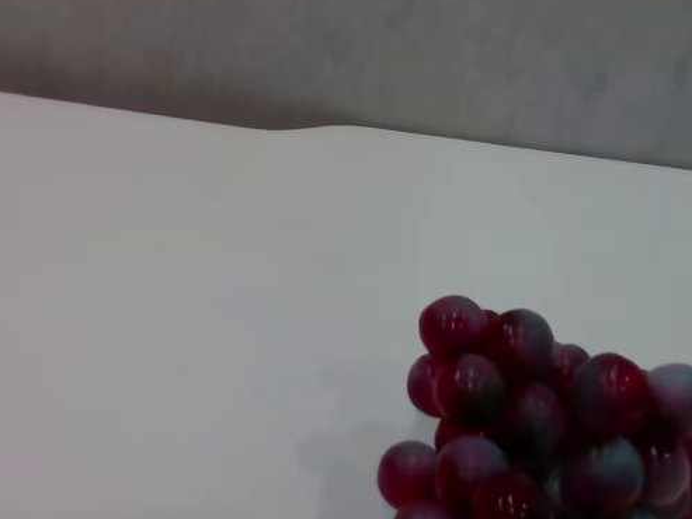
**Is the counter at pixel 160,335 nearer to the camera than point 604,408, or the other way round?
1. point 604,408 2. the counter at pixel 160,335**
1

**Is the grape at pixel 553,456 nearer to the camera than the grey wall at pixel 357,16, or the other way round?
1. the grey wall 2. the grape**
2

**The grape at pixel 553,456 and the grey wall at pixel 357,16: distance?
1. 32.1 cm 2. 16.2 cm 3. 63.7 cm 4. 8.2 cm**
1

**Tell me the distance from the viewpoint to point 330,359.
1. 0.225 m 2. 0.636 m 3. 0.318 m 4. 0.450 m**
3

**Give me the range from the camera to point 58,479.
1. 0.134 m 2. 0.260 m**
2

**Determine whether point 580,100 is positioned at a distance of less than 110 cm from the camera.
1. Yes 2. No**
1

